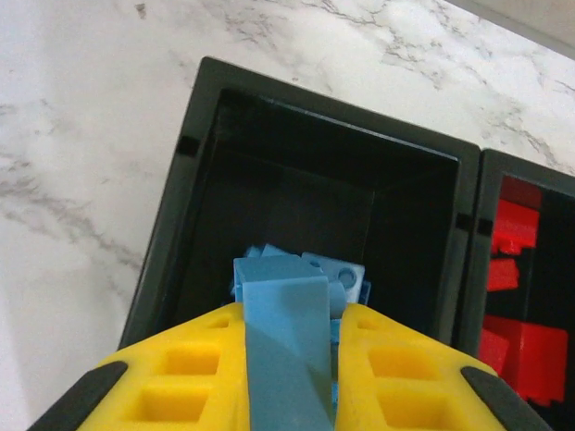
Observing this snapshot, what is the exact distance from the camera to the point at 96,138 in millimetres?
195

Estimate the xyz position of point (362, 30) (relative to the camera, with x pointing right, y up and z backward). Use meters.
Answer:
(0.049, 0.122, -0.236)

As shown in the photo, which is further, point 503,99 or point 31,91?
point 503,99

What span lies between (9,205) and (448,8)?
30.0cm

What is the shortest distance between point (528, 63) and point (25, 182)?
0.336m

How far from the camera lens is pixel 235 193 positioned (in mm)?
203

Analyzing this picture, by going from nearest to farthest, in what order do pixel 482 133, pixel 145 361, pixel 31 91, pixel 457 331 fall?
pixel 145 361, pixel 457 331, pixel 31 91, pixel 482 133

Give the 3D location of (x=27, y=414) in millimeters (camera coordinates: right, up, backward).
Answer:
(-126, -96, -175)

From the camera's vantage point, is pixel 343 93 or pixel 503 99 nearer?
pixel 343 93

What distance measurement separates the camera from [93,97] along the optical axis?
7.73 inches

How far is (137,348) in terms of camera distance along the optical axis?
70 mm

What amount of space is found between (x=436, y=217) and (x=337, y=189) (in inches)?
2.85

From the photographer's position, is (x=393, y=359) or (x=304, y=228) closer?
(x=393, y=359)

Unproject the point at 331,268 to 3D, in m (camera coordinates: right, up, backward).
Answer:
(0.021, -0.025, -0.171)

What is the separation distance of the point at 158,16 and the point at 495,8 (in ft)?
0.787

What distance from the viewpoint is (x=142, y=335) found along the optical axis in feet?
0.381

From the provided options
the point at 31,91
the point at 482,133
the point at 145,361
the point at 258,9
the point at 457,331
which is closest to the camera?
the point at 145,361

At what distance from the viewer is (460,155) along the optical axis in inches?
5.86

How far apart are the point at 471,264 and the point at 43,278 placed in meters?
0.201

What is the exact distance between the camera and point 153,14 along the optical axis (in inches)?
8.19

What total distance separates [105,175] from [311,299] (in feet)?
0.521

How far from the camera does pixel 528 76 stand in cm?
26.2

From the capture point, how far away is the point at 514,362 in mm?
198
